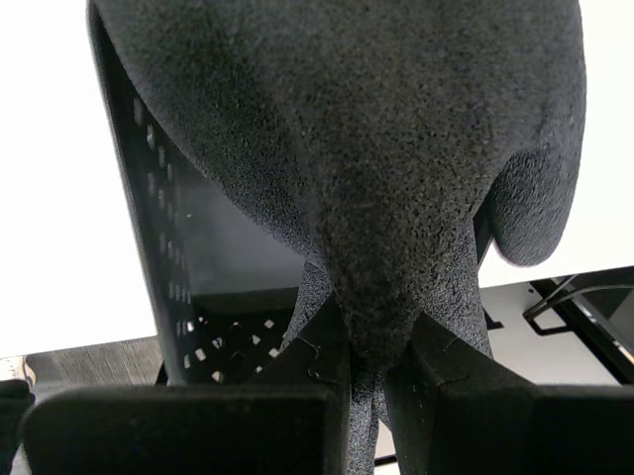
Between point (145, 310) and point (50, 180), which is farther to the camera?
point (145, 310)

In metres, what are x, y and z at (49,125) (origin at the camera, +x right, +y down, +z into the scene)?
(-0.104, -0.043, 0.144)

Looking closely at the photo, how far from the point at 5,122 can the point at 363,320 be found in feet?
0.494

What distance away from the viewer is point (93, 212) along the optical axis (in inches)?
6.56

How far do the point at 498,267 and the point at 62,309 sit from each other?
0.874ft

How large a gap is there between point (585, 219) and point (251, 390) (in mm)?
300

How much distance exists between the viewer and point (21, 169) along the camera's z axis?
0.492 ft

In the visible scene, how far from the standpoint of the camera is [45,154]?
0.149 meters

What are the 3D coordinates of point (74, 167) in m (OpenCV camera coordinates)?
(-0.102, -0.029, 0.155)

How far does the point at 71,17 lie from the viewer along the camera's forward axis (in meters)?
0.125

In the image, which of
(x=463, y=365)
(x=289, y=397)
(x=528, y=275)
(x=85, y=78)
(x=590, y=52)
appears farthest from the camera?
(x=528, y=275)

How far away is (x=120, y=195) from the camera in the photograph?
16.6cm

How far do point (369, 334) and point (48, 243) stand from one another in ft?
0.529

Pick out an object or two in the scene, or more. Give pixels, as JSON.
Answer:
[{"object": "glove", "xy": [375, 168]}]

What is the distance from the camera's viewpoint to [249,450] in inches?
1.40

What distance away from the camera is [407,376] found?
2.80 inches

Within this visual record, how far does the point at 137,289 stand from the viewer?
0.643 feet

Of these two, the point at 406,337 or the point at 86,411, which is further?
the point at 406,337
